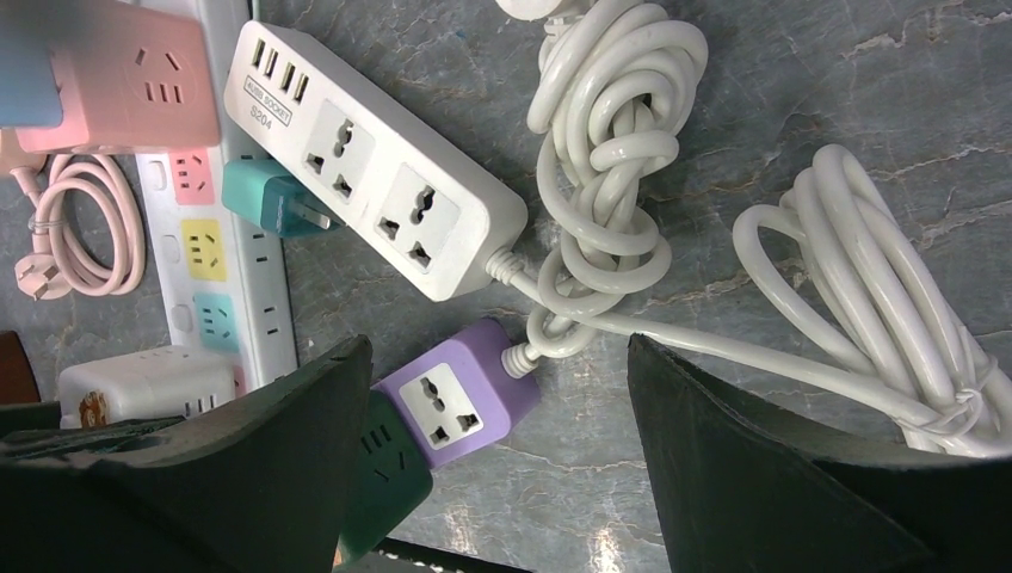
Ignore everything else; how wide is the small teal plug at (269, 203)?
=> 0.029 metres
Determine the distance from the small teal plug at (269, 203) to the pink strip at (131, 72).
=> 0.077 metres
real length of the small teal plug at (269, 203)?
=> 0.052 metres
